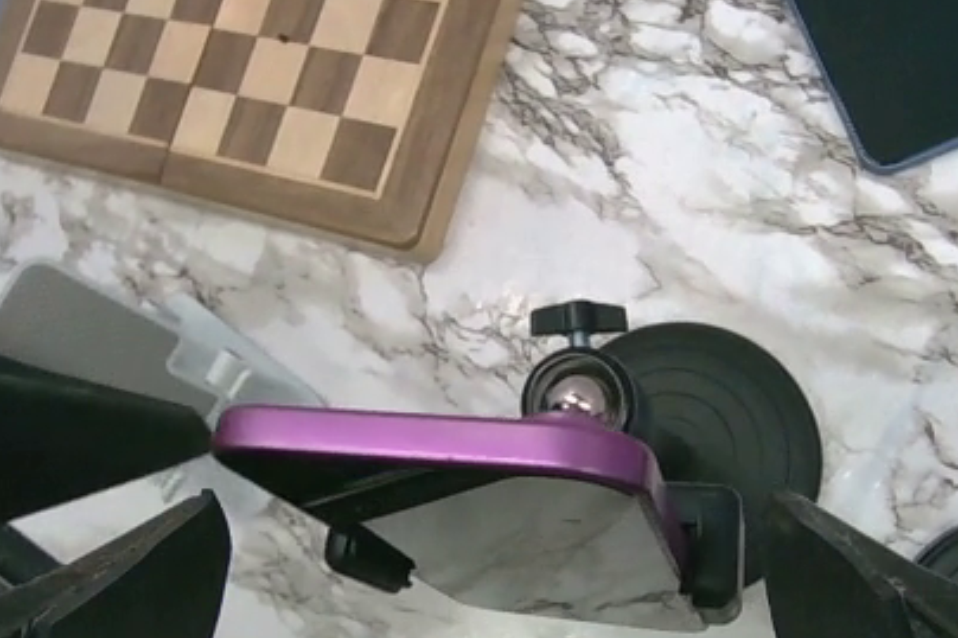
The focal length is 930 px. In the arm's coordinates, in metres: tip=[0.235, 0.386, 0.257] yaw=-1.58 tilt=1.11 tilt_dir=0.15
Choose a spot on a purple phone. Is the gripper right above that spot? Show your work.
Purple phone: at (541, 513)
Spot straight below the gripper: (513, 526)
Offset right in the image ≈ 0.005 m
Offset up in the image ≈ 0.002 m
Image right, in the arm's axes = (cos(yaw), sin(yaw)) = (cos(-1.58), sin(-1.58)) = (-0.009, -1.000)
Image up, in the arm's axes = (-sin(yaw), cos(yaw)) = (1.000, -0.009)
Move = offset right × image right + offset up × image up = 0.005 × (-0.009, -1.000) + 0.002 × (1.000, -0.009) = (0.002, -0.005) m
Target = tip + move = (0.235, 0.386) + (0.002, -0.005) = (0.237, 0.381) m
Distance to move = √(0.002² + (-0.005)²) = 0.005 m
Lined up (within 0.02 m)? 0.005 < 0.02, so yes
